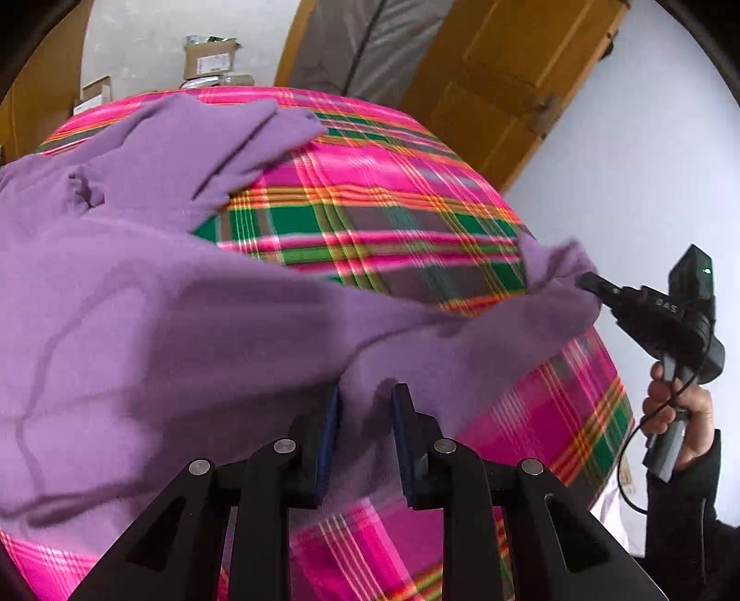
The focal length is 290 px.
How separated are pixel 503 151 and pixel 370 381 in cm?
114.6

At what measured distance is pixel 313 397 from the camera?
132 millimetres

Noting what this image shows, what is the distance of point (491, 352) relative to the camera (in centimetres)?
17.0

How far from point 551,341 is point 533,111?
1047mm

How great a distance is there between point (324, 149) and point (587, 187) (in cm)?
93.1

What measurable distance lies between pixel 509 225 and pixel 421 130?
309 mm

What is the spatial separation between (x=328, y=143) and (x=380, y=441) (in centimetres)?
32.9

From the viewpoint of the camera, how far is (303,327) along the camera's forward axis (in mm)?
143

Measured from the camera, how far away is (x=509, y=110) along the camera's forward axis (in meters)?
0.80

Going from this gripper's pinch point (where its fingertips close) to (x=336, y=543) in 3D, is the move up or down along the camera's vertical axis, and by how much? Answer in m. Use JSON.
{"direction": "down", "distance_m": 0.067}

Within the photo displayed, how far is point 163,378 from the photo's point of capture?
0.10 metres

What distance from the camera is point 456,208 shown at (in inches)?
12.23

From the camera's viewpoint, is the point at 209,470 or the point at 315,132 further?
the point at 315,132

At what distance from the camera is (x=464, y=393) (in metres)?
0.15

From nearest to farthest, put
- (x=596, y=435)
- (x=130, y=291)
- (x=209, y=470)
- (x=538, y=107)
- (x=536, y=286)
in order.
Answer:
(x=209, y=470), (x=130, y=291), (x=596, y=435), (x=536, y=286), (x=538, y=107)

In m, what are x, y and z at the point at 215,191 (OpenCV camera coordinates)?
(-0.107, -0.089, 0.165)

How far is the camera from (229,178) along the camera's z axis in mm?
175

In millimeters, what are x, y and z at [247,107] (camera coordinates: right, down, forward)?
(-104, -180, 179)

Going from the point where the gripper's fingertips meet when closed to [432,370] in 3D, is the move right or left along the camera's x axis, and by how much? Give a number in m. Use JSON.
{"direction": "right", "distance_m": 0.035}

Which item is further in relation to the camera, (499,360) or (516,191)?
(516,191)

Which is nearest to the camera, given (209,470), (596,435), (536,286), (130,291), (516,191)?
(209,470)

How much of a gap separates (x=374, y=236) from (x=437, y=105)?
1466mm

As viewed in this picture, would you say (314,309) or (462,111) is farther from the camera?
(462,111)

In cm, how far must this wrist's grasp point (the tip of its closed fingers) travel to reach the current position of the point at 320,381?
2.4

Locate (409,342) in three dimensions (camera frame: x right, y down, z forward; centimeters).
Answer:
(2.3, 1.4, 15.8)

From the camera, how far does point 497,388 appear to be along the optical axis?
161 mm

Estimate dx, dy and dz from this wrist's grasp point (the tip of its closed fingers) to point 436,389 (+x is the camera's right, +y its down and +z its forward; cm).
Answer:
(3.7, 0.4, 1.7)
